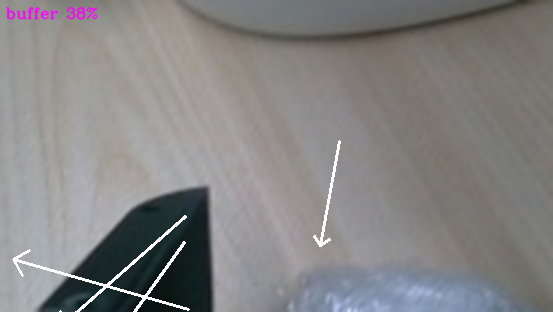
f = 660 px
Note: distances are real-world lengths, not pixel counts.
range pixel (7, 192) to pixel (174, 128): 0.036 meters
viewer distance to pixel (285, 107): 0.143 meters
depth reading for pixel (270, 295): 0.120 meters
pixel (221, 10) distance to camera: 0.151 meters
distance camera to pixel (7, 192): 0.142 meters
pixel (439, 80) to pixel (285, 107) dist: 0.034 meters
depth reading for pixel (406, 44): 0.147 meters
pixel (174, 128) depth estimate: 0.145 meters
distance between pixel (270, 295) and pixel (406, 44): 0.065 meters
